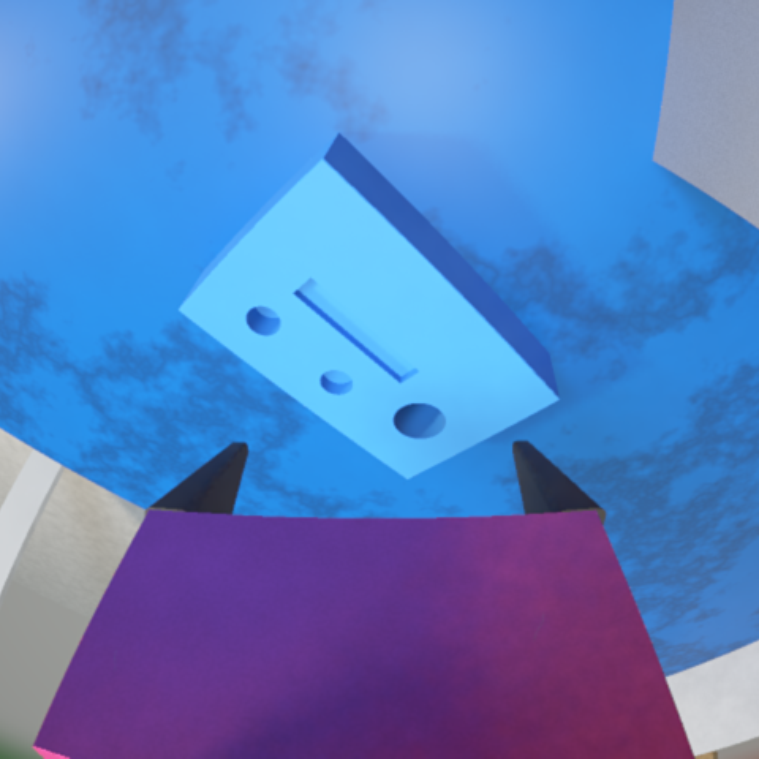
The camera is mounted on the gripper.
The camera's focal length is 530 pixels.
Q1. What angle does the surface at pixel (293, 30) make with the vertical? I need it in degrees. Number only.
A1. 90

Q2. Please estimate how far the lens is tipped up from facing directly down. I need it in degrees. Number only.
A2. 43

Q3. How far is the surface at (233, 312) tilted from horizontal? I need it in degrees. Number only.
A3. 0

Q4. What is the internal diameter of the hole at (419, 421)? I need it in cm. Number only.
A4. 3.0

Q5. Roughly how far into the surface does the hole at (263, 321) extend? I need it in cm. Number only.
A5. 1.5

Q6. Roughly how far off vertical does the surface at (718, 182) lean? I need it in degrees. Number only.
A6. 18

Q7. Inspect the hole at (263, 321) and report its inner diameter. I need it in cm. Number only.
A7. 1.8

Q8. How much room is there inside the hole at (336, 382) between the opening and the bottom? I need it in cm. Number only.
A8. 0.9

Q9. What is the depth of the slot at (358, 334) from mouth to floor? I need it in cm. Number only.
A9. 0.6

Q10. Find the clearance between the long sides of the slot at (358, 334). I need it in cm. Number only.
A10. 1.3

